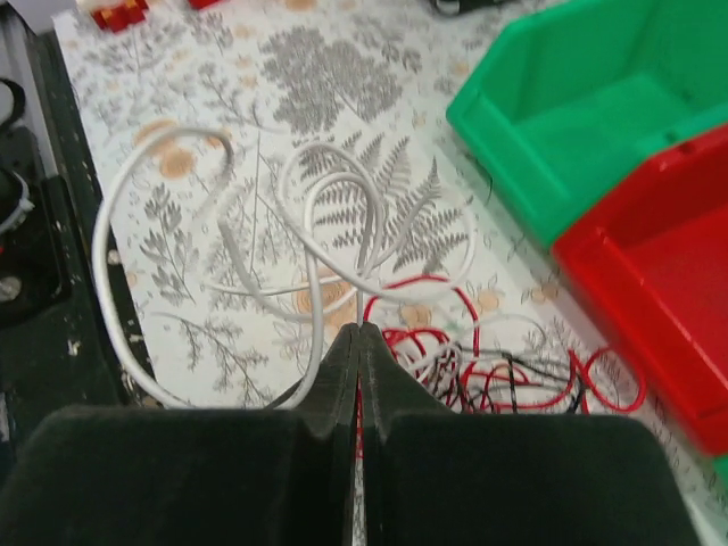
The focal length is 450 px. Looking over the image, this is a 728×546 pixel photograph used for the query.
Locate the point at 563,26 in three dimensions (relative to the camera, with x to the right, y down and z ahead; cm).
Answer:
(12.1, -15.3, 26.8)

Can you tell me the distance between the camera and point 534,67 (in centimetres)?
28.6

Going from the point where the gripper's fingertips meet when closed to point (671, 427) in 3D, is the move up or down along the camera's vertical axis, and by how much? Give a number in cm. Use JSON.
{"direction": "down", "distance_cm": 5.6}

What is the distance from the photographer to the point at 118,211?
0.334m

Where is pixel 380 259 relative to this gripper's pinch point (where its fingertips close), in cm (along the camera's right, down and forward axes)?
(1.1, -3.0, 13.1)

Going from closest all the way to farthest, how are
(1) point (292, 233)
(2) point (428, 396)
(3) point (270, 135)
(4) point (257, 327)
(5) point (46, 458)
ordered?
1. (5) point (46, 458)
2. (2) point (428, 396)
3. (4) point (257, 327)
4. (1) point (292, 233)
5. (3) point (270, 135)

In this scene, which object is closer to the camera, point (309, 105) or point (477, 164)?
point (477, 164)

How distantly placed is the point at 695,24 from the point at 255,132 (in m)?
0.312

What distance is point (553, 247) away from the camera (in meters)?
0.244

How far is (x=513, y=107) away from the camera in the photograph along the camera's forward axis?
31.0cm

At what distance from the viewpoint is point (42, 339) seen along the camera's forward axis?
0.293 metres

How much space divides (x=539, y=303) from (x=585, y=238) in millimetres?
49

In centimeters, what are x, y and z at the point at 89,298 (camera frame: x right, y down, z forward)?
(-19.1, 1.4, 30.8)

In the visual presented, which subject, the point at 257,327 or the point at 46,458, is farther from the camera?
the point at 257,327

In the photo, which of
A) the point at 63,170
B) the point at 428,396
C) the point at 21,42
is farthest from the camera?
the point at 21,42

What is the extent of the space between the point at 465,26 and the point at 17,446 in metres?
0.451

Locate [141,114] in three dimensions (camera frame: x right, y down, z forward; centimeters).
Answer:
(-19.3, -14.2, 38.4)

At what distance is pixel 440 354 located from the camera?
0.250 meters

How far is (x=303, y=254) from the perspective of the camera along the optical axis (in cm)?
29.6

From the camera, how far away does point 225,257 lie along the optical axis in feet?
0.991

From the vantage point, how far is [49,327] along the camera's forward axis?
29.8cm

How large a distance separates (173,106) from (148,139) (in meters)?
0.042

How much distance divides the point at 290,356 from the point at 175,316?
0.273ft

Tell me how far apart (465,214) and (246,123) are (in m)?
0.196

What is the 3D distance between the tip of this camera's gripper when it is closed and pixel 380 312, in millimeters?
121

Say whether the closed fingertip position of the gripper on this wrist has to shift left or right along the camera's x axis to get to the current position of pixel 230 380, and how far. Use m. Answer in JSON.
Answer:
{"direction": "left", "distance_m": 0.077}

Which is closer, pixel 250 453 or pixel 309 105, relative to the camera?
pixel 250 453
